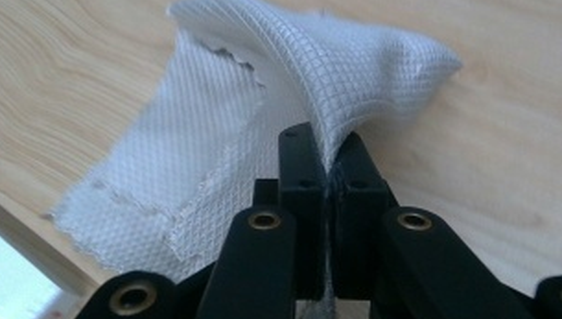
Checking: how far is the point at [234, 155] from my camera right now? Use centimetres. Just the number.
16.8
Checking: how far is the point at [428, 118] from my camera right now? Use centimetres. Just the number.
17.9
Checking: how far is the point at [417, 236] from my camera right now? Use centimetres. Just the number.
7.0
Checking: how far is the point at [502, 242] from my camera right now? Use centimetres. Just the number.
15.3
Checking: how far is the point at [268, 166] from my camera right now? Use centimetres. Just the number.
16.0
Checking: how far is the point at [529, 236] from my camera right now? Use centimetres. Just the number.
15.4
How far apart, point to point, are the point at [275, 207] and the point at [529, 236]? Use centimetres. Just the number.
12.3
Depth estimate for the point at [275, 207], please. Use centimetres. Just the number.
7.9
